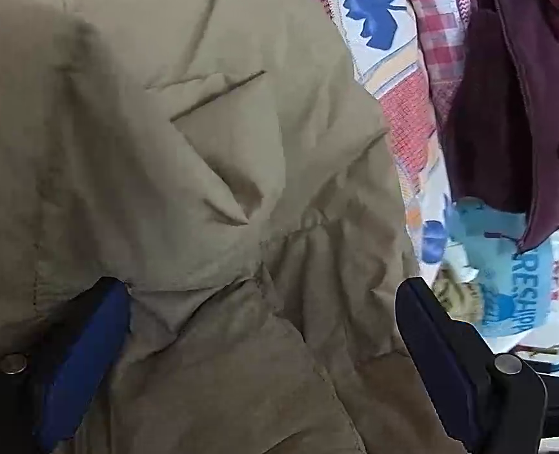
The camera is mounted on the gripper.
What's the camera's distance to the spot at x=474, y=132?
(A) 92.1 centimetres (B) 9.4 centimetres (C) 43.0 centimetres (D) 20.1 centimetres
C
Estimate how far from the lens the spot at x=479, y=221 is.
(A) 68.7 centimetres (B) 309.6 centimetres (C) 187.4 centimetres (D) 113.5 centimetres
A
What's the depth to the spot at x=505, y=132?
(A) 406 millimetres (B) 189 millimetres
A
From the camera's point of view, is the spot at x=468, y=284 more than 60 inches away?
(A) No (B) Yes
A
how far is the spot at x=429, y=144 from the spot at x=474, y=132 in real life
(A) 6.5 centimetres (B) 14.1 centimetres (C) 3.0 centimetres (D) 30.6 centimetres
A
